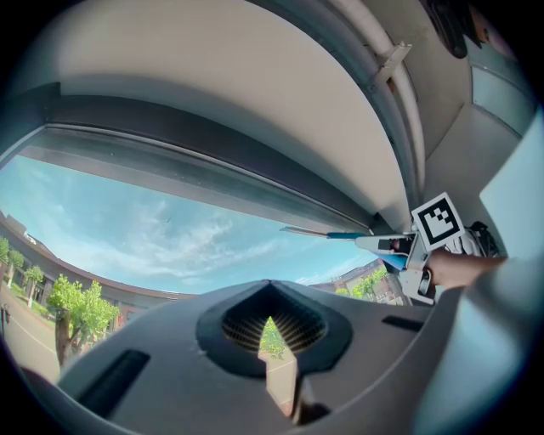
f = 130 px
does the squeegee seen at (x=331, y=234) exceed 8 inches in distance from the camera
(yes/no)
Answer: Yes.
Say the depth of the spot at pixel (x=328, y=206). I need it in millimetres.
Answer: 479 millimetres.
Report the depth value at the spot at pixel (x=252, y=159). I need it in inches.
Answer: 12.3 inches.
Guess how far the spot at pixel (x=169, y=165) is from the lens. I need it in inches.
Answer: 10.1 inches.
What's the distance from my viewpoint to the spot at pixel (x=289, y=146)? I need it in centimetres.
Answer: 33.4 centimetres.
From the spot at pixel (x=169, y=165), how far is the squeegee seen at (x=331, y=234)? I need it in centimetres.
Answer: 41.6 centimetres.
